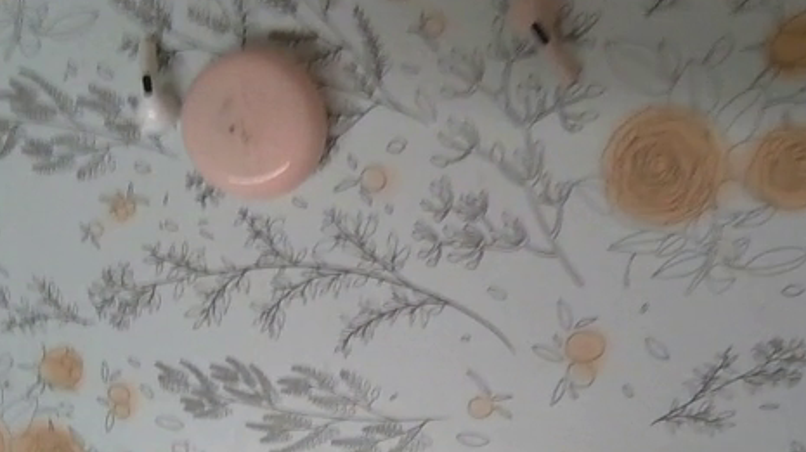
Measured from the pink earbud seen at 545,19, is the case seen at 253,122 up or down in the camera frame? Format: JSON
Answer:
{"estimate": "down"}
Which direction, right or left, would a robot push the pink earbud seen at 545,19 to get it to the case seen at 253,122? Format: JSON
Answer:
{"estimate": "left"}
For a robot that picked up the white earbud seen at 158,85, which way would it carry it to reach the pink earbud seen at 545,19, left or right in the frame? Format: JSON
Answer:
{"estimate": "right"}
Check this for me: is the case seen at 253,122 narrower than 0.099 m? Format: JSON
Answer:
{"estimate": true}
